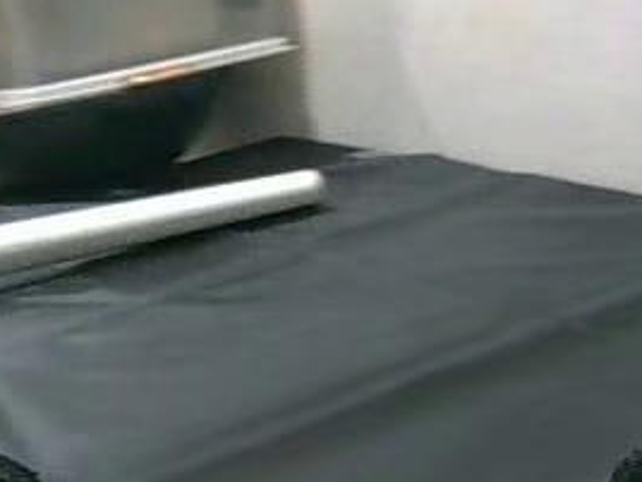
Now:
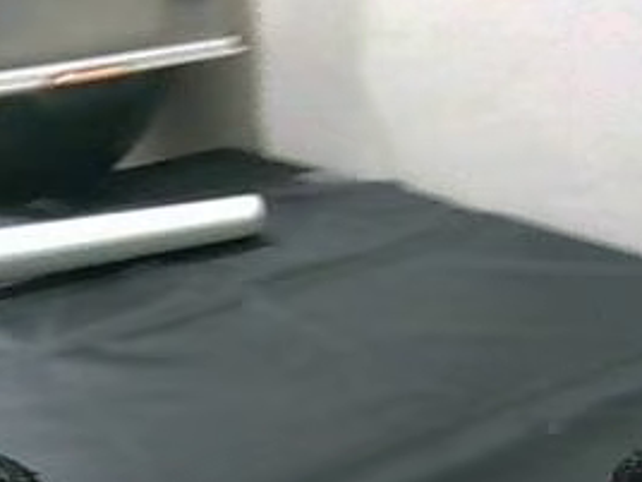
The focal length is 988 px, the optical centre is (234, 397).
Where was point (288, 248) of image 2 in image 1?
[345, 212]
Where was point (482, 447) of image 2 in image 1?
[520, 341]
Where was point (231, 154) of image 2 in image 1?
[286, 141]
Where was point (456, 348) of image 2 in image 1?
[495, 277]
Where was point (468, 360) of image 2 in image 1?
[506, 284]
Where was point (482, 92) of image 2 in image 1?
[508, 68]
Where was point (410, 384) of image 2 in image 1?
[458, 304]
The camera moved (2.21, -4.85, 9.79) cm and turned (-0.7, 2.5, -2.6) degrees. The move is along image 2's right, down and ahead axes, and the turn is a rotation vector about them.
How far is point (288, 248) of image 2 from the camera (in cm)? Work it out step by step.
In image 1: (345, 212)
Lens distortion: small
Corrected for the turn = (345, 212) rotated by (0.7, -2.5, 2.6) degrees = (310, 205)
Shift in y = 205 - 248 = -43 px
Pixels from centre = 205 - 397 = -192 px
Depth = (focal length * move down - pixels from centre * move ahead) / shift = (988 * (-4.85) - (-192) * 9.79) / (-43) = (-4791.8 - (-1879.68)) / (-43) = -2912.12 / (-43) = 67.7 cm
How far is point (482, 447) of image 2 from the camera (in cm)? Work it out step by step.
In image 1: (520, 341)
Lens distortion: small
Corrected for the turn = (520, 341) rotated by (0.7, -2.5, 2.6) degrees = (477, 342)
Shift in y = 342 - 447 = -105 px
Pixels from centre = 342 - 397 = -55 px
Depth = (focal length * move down - pixels from centre * move ahead) / shift = (988 * (-4.85) - (-55) * 9.79) / (-105) = (-4791.8 - (-538.45)) / (-105) = -4253.35 / (-105) = 40.5 cm
